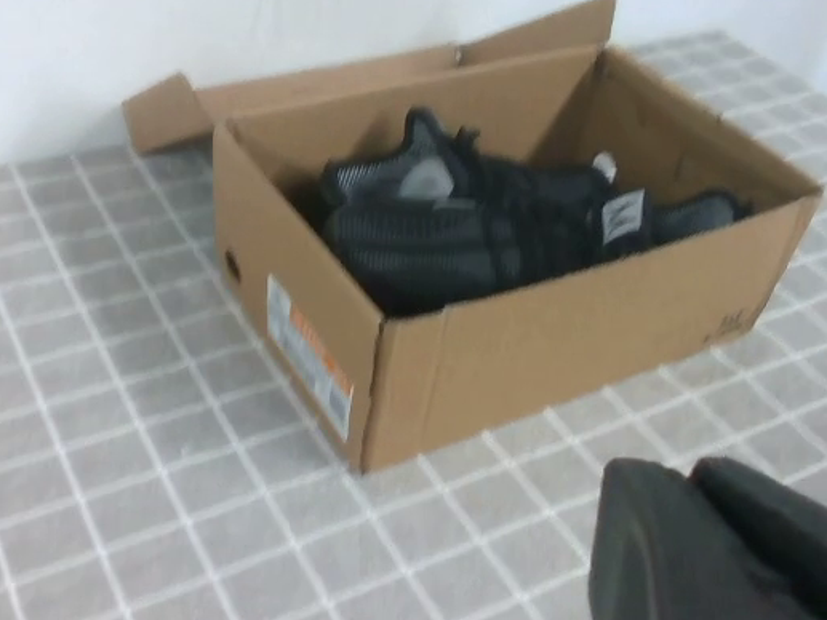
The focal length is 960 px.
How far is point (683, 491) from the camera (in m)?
0.100
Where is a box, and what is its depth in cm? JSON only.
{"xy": [405, 387], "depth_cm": 52.5}
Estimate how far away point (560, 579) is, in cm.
52.4
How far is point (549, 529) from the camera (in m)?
0.547
